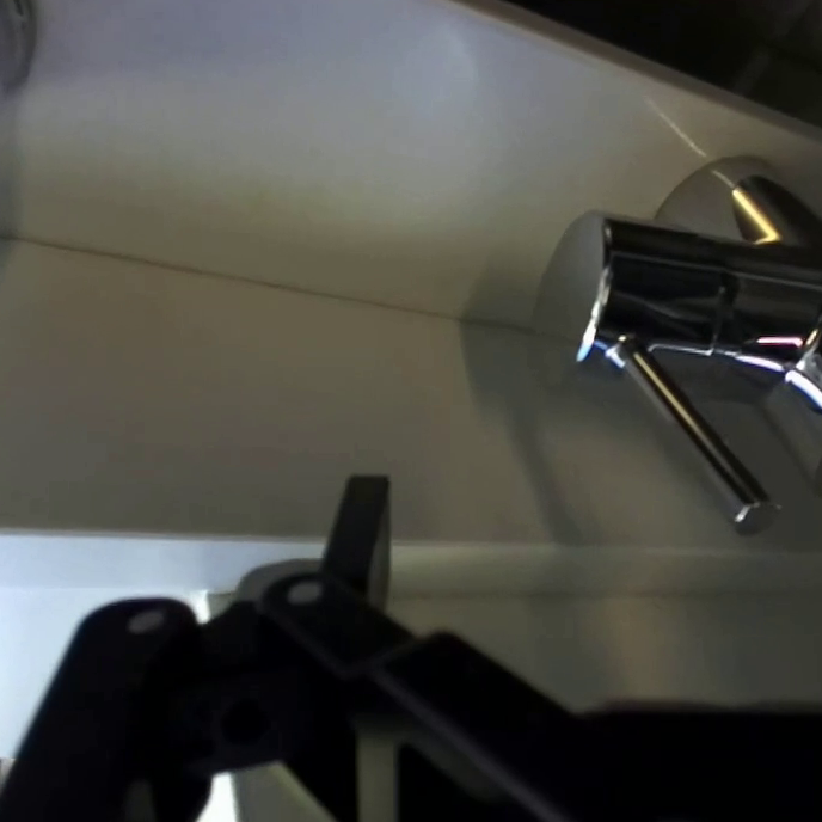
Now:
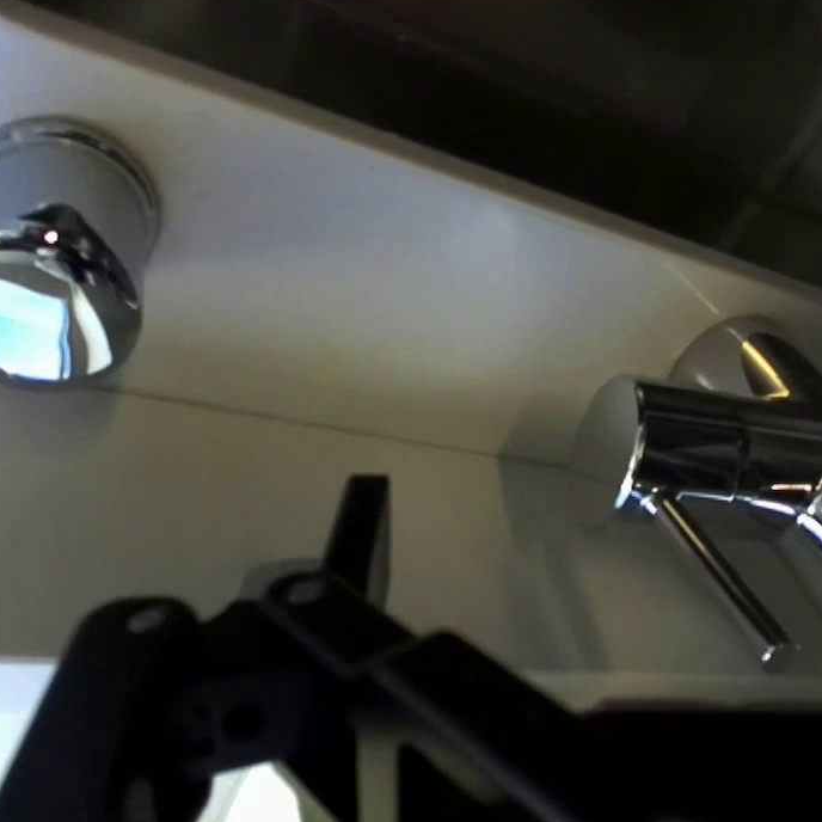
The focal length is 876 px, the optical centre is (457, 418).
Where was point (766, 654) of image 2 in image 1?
[740, 514]
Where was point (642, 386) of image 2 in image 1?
[611, 224]
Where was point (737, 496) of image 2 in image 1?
[717, 350]
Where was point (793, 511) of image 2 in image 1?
[781, 368]
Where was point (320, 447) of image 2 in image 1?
[255, 305]
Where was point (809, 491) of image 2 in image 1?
[799, 345]
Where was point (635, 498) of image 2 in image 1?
[599, 349]
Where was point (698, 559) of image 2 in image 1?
[674, 421]
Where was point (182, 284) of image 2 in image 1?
[69, 108]
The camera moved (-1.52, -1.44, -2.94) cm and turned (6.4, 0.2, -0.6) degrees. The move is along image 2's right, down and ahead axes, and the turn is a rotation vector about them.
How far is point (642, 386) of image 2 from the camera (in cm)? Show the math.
Same point in image 1: (611, 224)
Lens distortion: small
Without the rotation = (611, 224) rotated by (-6.4, -0.2, 0.6) degrees = (607, 326)
Disparity in y = 326 - 386 = -60 px
Pixels from centre = 326 - 418 = -92 px
Depth = (focal length * move down - pixels from centre * move ahead) / disparity = (876 * (-1.44) - (-92) * (-2.94)) / (-60) = (-1261.44 - 270.48) / (-60) = -1531.92 / (-60) = 25.5 cm
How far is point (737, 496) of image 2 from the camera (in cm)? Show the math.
Same point in image 1: (717, 350)
Lens distortion: small
Without the rotation = (717, 350) rotated by (-6.4, -0.2, 0.6) degrees = (713, 451)
Disparity in y = 451 - 496 = -45 px
Pixels from centre = 451 - 418 = 33 px
Depth = (focal length * move down - pixels from centre * move ahead) / disparity = (876 * (-1.44) - 33 * (-2.94)) / (-45) = (-1261.44 - (-97.02)) / (-45) = -1164.42 / (-45) = 25.9 cm
